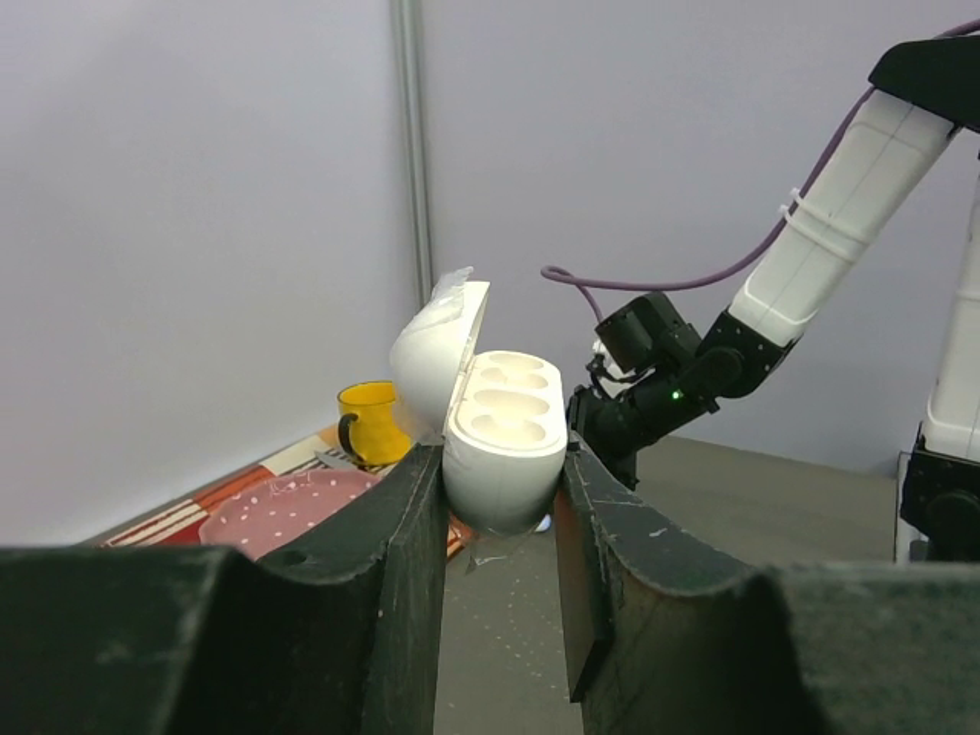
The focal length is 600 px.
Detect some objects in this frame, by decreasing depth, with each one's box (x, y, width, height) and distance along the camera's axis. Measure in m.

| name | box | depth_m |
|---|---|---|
| yellow mug | [337, 381, 75, 85] | 0.729 |
| pink plate | [199, 469, 181, 90] | 0.633 |
| striped cloth | [100, 435, 364, 124] | 0.627 |

